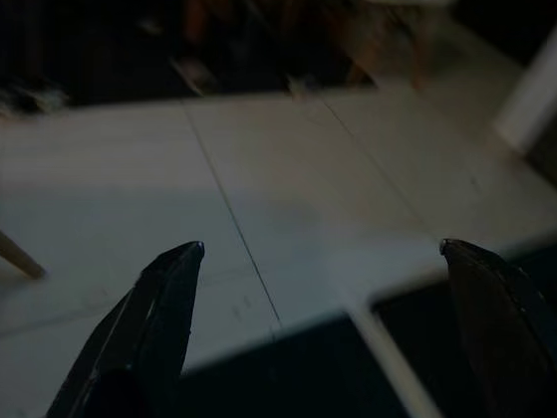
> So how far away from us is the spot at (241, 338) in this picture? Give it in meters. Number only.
0.863
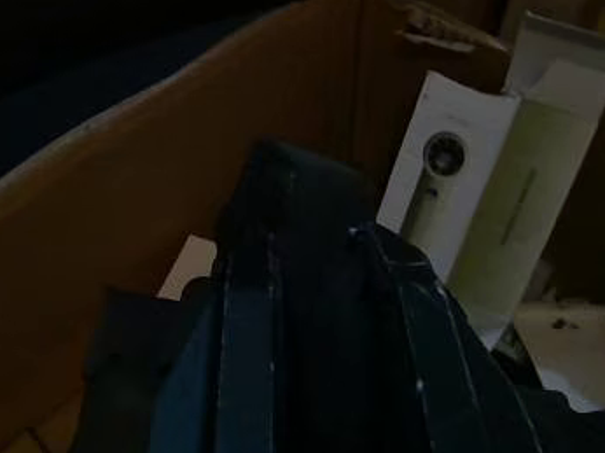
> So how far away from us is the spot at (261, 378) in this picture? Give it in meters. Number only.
0.072
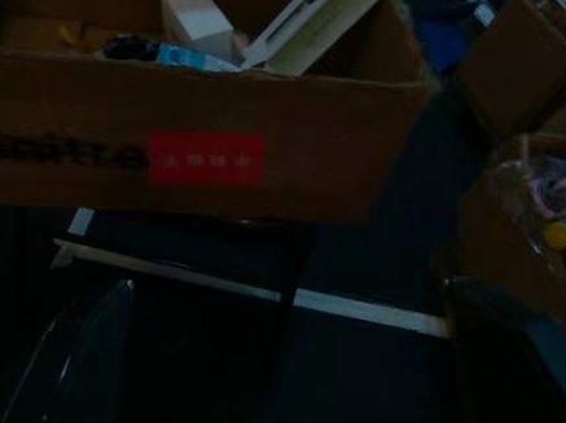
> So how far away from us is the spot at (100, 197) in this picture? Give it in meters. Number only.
0.413
